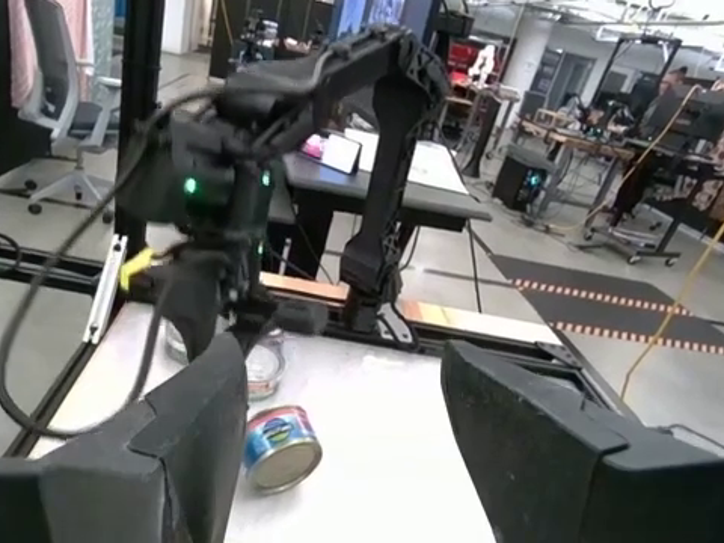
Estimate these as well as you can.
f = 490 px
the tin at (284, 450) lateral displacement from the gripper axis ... 0.027 metres left
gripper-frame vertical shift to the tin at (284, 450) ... 0.254 metres down
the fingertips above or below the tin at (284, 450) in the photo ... above
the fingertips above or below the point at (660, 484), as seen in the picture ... above
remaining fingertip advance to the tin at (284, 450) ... 0.268 metres
